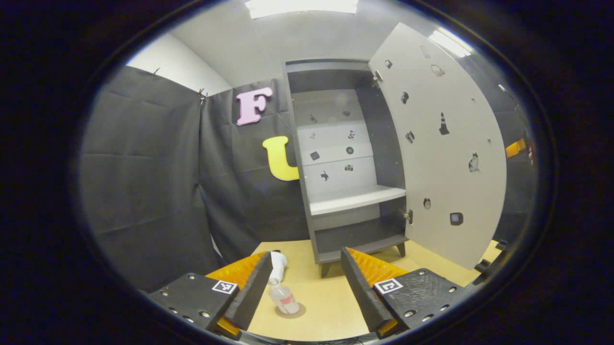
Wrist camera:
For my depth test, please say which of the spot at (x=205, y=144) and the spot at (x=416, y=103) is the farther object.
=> spot at (x=205, y=144)
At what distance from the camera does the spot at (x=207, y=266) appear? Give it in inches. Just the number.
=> 27.5
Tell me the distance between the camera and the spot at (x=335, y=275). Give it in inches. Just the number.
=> 19.8
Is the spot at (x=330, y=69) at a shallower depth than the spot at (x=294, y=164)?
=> yes
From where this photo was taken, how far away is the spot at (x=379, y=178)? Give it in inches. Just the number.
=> 28.7
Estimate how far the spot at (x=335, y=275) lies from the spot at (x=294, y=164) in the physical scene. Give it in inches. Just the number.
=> 28.8
